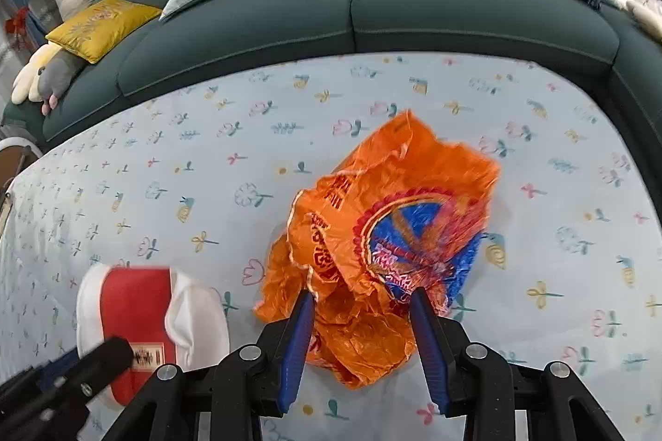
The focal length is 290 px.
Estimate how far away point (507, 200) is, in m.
0.152
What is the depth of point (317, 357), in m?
0.121
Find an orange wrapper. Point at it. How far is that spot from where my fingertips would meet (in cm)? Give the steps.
Where the fingertips would meet: pixel (364, 306), depth ≈ 12.9 cm
Orange wrapper: pixel (397, 219), depth ≈ 13.0 cm
Forward = object depth − fingertip depth = 13.0 − 12.9 = 0.1 cm
Right of the fingertips ≈ 1.5 cm
Down from the fingertips ≈ -4.0 cm
Total distance = √(forward² + right² + down²) = √(0.1² + 1.5² + (-4.0)²) = 4.3 cm
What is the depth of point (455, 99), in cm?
19.3
